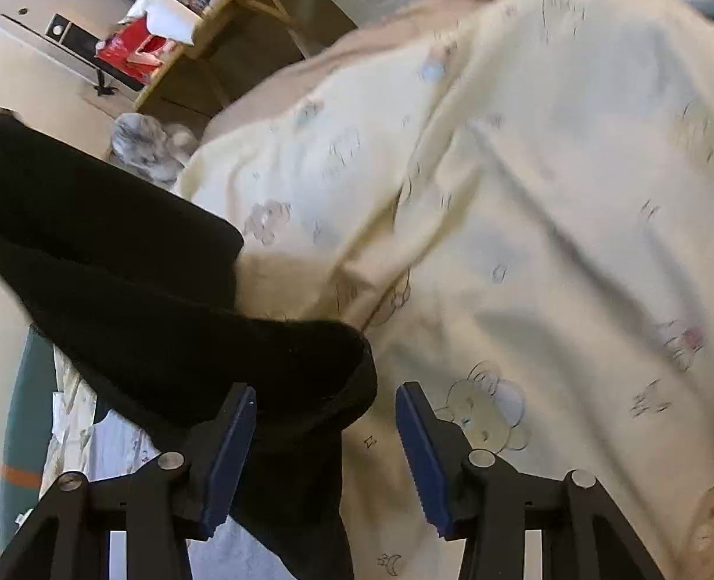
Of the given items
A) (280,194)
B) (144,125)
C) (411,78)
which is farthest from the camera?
(144,125)

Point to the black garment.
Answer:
[136,281]

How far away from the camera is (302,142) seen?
35.0 centimetres

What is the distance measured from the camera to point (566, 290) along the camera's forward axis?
0.475 feet

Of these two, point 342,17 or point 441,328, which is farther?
point 342,17

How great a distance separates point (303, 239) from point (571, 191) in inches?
8.33

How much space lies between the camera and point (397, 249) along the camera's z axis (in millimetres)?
221

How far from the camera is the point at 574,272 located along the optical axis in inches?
5.65

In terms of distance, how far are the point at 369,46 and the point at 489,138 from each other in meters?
0.337

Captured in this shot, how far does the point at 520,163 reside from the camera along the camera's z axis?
0.587ft

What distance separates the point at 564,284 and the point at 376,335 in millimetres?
116

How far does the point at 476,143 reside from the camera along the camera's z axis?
20.5 cm

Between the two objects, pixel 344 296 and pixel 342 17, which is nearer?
pixel 344 296

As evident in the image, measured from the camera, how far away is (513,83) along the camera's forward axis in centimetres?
18.6

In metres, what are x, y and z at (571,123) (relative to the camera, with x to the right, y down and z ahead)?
(0.118, -0.089, 0.150)

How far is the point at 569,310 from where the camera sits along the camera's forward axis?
14.1cm

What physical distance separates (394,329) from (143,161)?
0.795 metres

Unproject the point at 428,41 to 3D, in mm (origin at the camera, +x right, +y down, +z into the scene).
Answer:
(71, -224, 261)
